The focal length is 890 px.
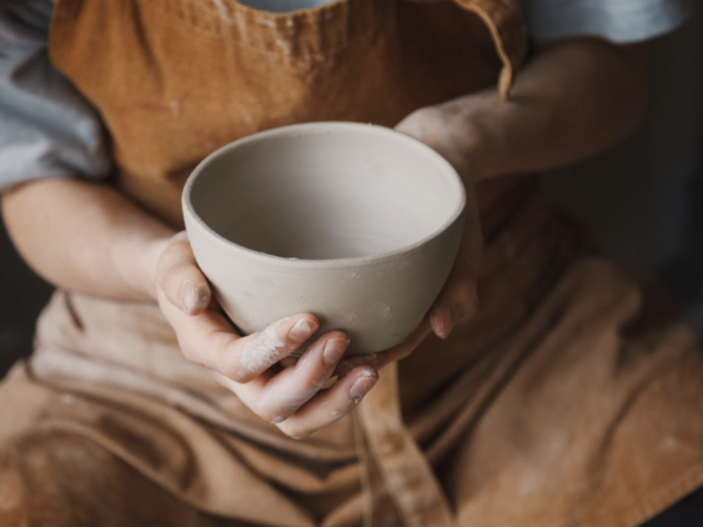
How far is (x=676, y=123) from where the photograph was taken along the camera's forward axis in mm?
1406

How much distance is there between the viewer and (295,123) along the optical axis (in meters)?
0.66

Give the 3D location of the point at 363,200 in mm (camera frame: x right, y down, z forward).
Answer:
(9, -44, 623)

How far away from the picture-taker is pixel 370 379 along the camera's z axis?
49 centimetres

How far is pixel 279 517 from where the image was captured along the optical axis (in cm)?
68

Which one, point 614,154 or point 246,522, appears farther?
point 614,154

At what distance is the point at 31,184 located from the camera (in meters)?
0.74

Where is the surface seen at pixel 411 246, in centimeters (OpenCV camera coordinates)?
(3, -1, 46)

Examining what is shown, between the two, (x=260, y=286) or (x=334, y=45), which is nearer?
(x=260, y=286)

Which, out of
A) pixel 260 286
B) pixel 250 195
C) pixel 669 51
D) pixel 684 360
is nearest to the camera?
pixel 260 286

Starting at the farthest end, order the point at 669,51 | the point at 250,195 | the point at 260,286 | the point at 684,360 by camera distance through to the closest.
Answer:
the point at 669,51 → the point at 684,360 → the point at 250,195 → the point at 260,286

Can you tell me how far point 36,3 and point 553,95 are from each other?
414 mm

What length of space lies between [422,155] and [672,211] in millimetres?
1075

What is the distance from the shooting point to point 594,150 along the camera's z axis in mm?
787

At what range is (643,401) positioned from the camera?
69cm

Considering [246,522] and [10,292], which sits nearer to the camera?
[246,522]

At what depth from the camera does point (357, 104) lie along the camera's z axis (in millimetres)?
652

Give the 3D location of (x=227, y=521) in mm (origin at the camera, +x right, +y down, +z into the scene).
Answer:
(-97, 202, 695)

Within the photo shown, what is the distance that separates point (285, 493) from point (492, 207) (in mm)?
288

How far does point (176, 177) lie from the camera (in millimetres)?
696

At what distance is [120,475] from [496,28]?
1.37 feet

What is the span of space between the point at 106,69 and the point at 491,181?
0.31m

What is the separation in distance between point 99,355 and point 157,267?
9.3 inches
